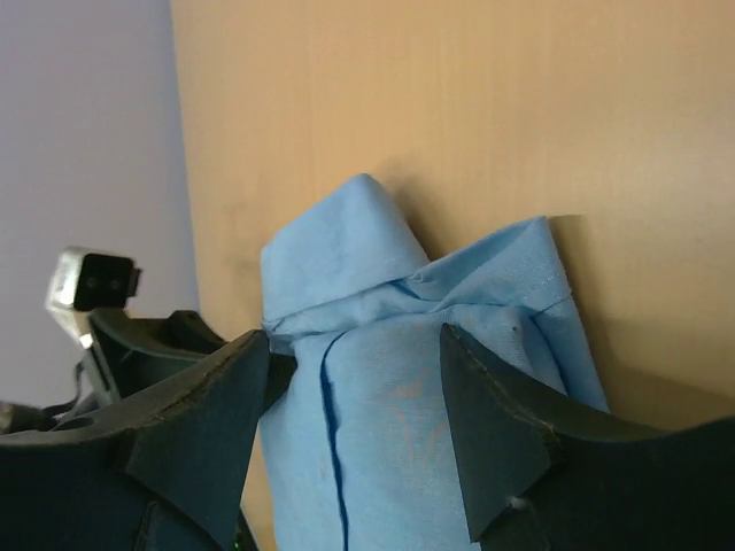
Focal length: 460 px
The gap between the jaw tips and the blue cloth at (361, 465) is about 2.4 inches.
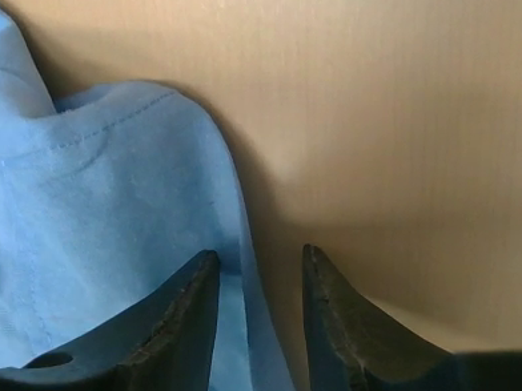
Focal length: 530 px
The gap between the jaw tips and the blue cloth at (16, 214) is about 2.9 inches.
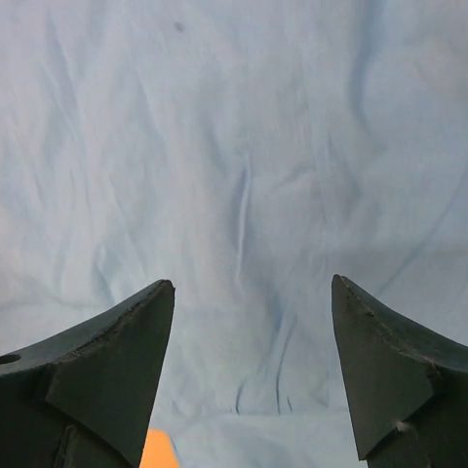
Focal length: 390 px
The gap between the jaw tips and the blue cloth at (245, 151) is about 4.8 inches.
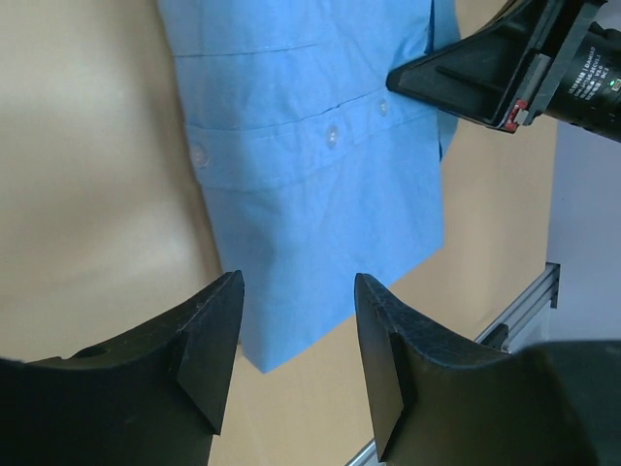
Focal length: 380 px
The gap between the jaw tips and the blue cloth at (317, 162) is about 3.7 inches.
